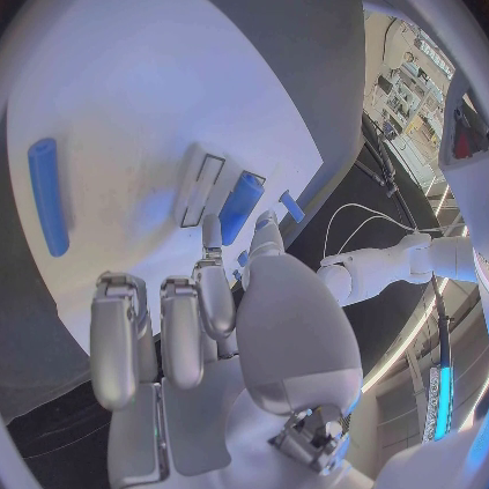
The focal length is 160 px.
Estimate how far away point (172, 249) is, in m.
0.152
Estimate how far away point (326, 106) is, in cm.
14.5
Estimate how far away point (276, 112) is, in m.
0.113
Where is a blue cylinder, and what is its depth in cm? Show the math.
Position in the image: (241, 202)
Edge pixels: (226, 202), (248, 216)
Size in the image = sqrt((248 - 226)**2 + (216 - 202)**2) = 26 px
True size ~ 2.2 cm
Distance from the camera = focal length * true size / size in the image = 160 * 2.2 / 26 = 13.5 cm
